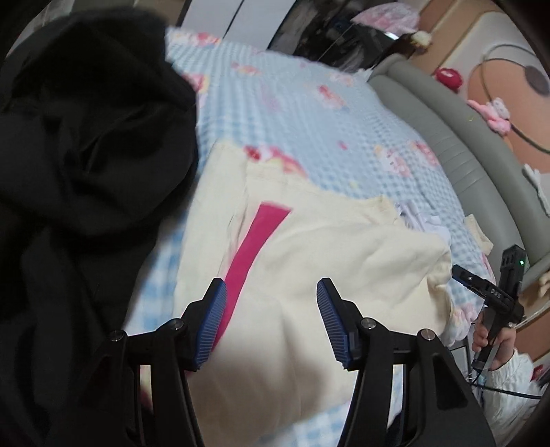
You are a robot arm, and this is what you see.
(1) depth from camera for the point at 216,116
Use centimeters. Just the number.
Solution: 33.0
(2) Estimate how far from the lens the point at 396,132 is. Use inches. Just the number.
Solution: 28.3
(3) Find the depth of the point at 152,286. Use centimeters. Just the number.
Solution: 14.9
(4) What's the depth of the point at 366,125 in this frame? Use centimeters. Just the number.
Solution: 66.8
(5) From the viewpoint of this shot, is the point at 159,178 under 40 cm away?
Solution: yes
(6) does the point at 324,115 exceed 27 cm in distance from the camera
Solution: yes
